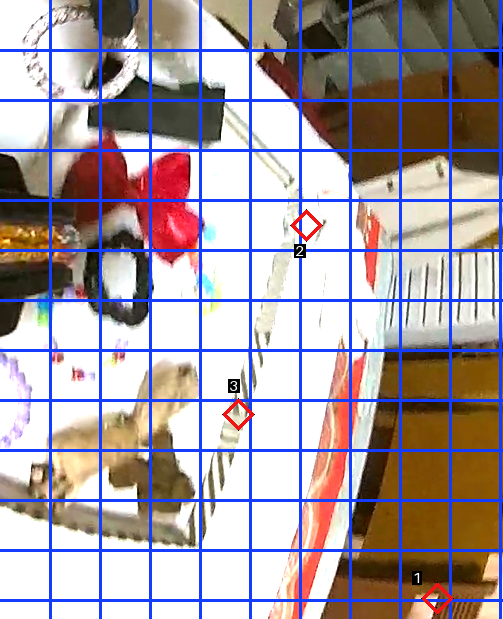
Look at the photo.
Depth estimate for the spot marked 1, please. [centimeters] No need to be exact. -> Approximately 70 centimetres
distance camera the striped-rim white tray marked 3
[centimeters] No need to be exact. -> Approximately 36 centimetres
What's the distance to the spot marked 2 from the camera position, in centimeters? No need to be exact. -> Approximately 50 centimetres
